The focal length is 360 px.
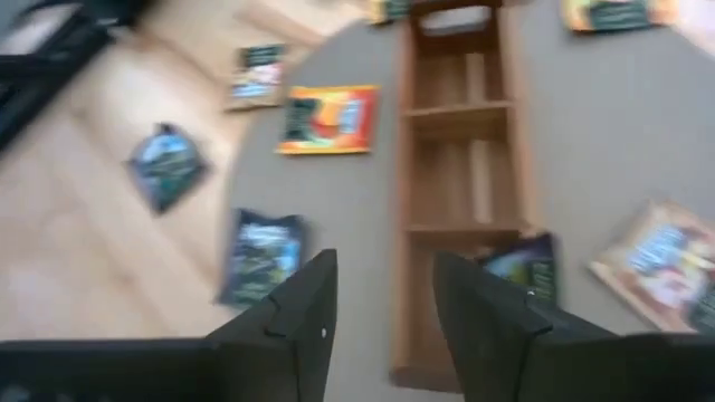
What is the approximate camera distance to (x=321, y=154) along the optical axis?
0.981 feet

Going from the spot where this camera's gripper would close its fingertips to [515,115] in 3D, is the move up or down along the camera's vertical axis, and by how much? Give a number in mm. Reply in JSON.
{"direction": "up", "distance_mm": 70}

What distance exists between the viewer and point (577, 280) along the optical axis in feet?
0.711

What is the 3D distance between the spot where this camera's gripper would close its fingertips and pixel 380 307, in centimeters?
14.5

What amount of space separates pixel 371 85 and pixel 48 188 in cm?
35.7

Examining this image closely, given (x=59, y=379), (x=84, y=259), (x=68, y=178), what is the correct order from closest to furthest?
(x=59, y=379), (x=84, y=259), (x=68, y=178)

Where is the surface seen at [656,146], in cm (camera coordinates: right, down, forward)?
(19.4, -3.6, 23.1)

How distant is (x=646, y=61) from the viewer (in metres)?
0.251

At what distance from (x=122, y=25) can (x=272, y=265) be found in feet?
1.193

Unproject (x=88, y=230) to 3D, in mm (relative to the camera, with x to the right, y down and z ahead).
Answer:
(-254, 26, 344)

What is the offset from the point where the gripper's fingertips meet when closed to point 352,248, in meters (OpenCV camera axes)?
(-0.012, 0.014, 0.155)

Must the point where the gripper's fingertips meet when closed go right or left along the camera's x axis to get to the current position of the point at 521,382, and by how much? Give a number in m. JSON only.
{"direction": "right", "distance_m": 0.018}

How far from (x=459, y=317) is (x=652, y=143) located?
23.1 centimetres

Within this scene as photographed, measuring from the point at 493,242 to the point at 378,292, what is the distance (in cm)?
8.4

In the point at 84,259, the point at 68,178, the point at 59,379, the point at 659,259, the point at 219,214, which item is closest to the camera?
the point at 59,379

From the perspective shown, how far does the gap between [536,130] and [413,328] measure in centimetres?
16.3

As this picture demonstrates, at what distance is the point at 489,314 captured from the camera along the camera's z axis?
72 millimetres

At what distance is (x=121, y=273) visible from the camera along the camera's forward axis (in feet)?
1.037

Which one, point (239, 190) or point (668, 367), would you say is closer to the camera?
point (668, 367)

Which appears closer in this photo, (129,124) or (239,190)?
(239,190)

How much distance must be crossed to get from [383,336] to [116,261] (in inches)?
9.81

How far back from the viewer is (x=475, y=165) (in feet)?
0.821

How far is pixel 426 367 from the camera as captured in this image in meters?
0.172

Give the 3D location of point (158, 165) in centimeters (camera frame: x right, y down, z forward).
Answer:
(-18.6, -3.5, 34.2)

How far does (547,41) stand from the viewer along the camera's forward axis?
27.8cm

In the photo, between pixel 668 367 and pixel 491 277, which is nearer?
pixel 668 367

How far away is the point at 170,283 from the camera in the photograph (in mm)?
298
